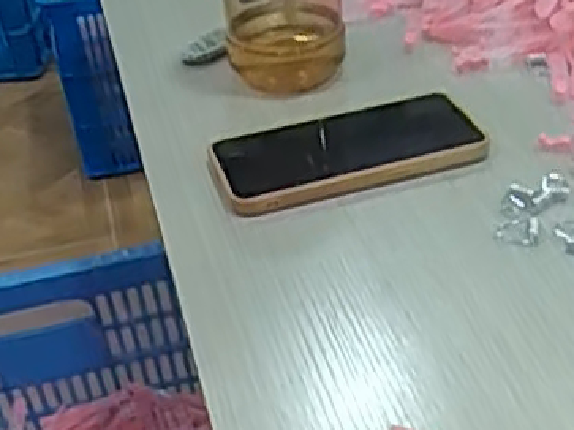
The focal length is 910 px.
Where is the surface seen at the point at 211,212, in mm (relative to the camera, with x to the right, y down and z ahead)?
(-43, -1, 526)

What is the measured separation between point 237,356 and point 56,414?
30.56 inches

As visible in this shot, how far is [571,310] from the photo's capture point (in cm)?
42.2

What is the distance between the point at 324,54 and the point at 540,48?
0.498 feet

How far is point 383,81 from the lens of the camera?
0.638 meters

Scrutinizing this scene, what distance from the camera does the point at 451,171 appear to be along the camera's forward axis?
530 mm

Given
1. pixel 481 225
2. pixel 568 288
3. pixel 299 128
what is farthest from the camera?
pixel 299 128

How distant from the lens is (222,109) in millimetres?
602

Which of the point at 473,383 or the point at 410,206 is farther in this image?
the point at 410,206

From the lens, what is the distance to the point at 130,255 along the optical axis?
1.055 meters

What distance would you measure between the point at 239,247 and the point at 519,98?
8.53 inches

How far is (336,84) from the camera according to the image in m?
0.624

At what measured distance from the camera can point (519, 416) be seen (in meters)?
0.375

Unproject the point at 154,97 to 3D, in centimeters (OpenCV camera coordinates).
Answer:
(-9.6, -8.5, 68.0)

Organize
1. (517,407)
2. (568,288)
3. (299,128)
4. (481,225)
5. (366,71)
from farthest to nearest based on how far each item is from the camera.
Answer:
(366,71) → (299,128) → (481,225) → (568,288) → (517,407)

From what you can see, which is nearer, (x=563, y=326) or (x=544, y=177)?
(x=563, y=326)

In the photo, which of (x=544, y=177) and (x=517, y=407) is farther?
(x=544, y=177)

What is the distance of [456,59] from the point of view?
2.092 feet

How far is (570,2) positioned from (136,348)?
2.266 ft

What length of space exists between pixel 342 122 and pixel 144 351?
636 millimetres

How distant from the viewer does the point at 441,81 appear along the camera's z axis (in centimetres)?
62.4

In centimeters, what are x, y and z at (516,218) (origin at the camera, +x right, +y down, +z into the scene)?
(12.4, 0.2, 48.5)

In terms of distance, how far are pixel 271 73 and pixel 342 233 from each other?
18.7 centimetres
